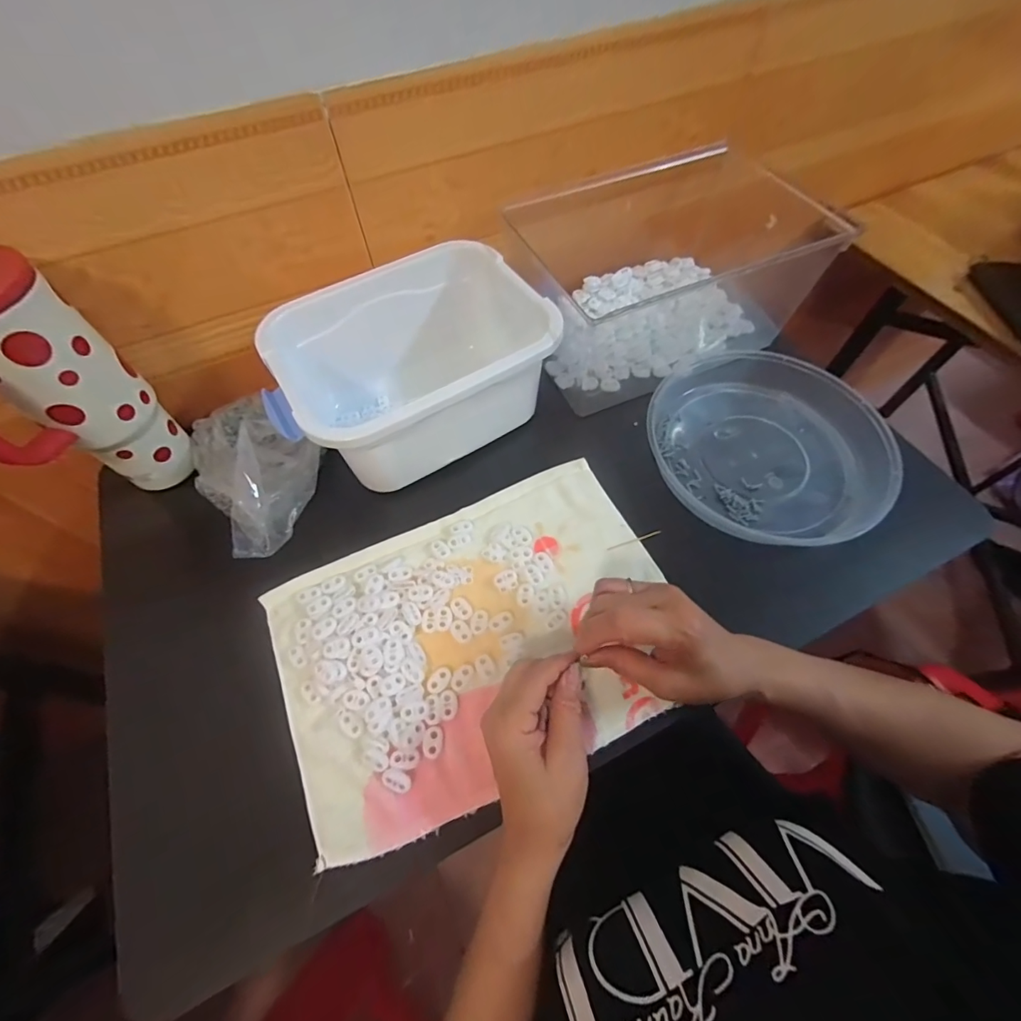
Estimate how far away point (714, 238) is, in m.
0.465
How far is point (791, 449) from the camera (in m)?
0.446
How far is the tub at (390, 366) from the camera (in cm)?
47.0
